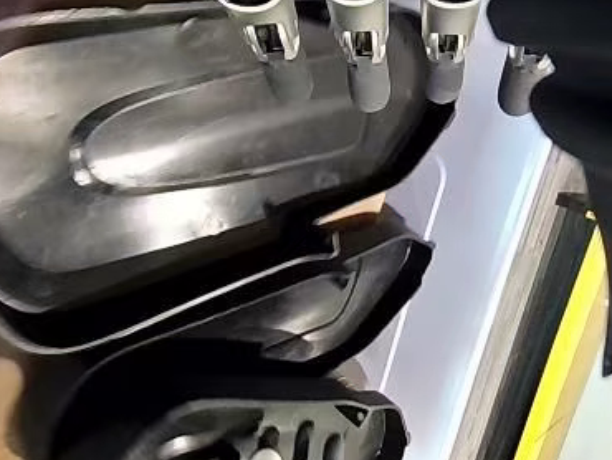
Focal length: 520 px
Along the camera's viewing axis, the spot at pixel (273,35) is 14.6 cm out.
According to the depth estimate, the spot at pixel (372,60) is 16.4 cm from the camera.
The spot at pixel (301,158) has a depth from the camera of 32.9 cm.
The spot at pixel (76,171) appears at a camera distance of 26.0 cm.
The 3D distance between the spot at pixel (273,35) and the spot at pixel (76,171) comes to 15.1 cm.
